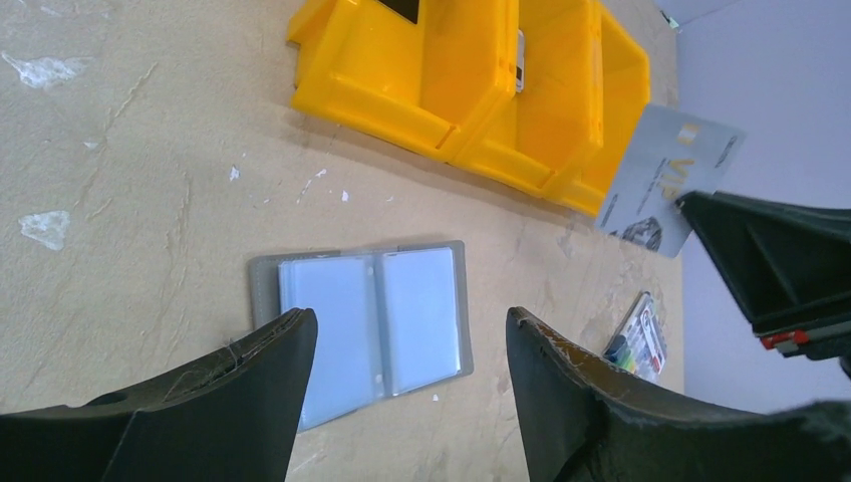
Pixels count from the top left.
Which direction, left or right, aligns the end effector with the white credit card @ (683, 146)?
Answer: right
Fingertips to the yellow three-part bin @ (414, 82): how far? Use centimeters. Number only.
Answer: 24
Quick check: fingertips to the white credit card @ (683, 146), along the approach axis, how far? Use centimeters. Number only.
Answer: 12
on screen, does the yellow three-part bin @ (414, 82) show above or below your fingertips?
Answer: above
